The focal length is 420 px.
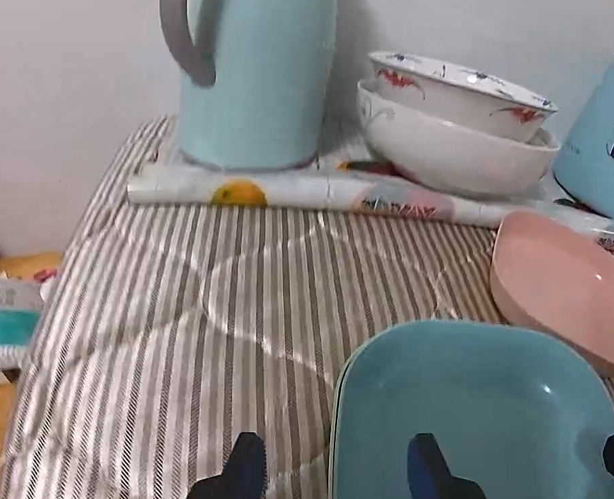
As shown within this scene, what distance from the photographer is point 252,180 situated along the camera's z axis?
0.974 feet

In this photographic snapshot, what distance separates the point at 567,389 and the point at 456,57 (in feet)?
1.26

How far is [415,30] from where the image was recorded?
40.2 cm

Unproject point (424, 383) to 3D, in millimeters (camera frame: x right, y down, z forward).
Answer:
(59, 66, 195)

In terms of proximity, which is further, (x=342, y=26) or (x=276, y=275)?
(x=342, y=26)

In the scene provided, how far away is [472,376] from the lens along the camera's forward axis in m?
0.20

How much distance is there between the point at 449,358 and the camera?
7.72 inches

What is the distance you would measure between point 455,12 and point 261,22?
0.24m

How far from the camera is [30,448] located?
15.3cm

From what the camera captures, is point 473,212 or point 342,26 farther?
point 342,26

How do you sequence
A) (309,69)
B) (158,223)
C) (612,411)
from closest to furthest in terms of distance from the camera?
(612,411) → (158,223) → (309,69)

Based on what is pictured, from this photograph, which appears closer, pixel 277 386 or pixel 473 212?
pixel 277 386

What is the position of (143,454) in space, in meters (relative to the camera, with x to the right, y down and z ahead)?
(-0.077, 0.089, 0.162)

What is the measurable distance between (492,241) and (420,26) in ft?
0.83

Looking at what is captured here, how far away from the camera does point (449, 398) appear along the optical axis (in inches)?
7.55

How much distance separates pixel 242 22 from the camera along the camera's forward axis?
0.881 feet

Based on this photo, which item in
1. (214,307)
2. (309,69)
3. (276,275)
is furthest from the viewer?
(309,69)

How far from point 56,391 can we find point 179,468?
82 millimetres

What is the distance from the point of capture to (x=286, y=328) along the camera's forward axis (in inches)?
9.01

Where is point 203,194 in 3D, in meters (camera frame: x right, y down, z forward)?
(-0.075, -0.042, 0.296)

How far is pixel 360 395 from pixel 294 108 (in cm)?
23.4

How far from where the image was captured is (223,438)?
0.17 m

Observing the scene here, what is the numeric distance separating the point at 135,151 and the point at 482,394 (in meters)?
0.35
